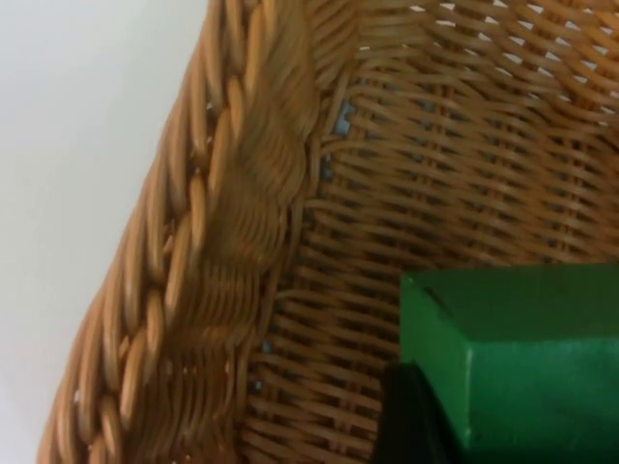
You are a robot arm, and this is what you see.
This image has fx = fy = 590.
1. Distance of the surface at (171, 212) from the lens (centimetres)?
It's roughly 12cm from the lens.
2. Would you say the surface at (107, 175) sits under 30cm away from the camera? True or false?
True.
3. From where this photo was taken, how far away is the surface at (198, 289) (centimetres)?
That's 13cm.
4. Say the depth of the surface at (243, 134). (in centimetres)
Somewhere near 13cm.
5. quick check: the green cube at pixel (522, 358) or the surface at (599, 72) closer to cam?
The green cube at pixel (522, 358) is in front.
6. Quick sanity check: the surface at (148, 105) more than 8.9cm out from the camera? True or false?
True.
